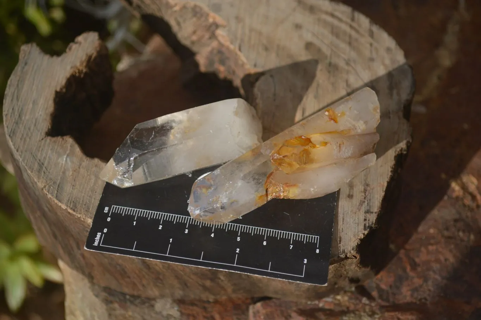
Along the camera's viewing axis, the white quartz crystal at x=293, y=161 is 24.6 centimetres out.
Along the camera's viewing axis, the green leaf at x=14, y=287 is 35.5 centimetres out.
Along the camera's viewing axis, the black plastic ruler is 24.5 centimetres out.
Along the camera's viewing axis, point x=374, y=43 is 28.1 centimetres out.
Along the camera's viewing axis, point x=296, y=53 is 28.1 centimetres out.
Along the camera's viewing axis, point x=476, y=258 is 29.1 centimetres out.
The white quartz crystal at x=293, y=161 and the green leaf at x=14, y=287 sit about 18.9 centimetres from each other.
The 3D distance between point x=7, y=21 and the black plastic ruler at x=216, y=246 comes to 24.8 centimetres.
